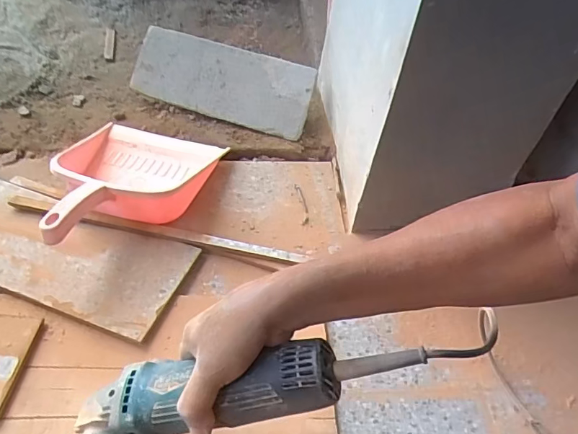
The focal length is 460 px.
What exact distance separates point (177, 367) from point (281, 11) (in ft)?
3.58

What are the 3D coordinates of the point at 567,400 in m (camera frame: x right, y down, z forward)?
(0.347, 0.228, 0.575)

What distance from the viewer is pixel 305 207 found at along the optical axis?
757 millimetres

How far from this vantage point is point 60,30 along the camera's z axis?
3.302 ft

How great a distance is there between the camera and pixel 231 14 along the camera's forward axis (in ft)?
3.77

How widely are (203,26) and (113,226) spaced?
665 mm

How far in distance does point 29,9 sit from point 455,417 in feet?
3.79

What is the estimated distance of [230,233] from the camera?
0.70 m

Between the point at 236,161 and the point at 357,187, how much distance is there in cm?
23.0

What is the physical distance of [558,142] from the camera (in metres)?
0.75

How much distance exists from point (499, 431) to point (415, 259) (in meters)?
0.32

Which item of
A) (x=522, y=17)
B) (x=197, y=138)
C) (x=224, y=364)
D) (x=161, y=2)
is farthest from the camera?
(x=161, y=2)

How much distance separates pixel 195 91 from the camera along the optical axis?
857 mm

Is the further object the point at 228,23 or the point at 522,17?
the point at 228,23

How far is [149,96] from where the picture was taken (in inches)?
34.64

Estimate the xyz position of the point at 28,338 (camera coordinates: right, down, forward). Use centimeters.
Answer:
(-31.6, 14.7, 55.9)

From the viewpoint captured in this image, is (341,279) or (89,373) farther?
(89,373)

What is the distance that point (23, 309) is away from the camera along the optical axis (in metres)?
0.58

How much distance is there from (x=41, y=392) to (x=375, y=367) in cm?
39.5

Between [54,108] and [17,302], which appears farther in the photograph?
[54,108]

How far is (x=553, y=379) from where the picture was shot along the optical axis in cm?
59.2

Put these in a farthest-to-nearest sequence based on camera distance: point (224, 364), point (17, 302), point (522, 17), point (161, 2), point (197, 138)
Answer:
point (161, 2), point (197, 138), point (17, 302), point (522, 17), point (224, 364)

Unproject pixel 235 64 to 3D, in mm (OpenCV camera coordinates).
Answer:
(-99, -282, 854)
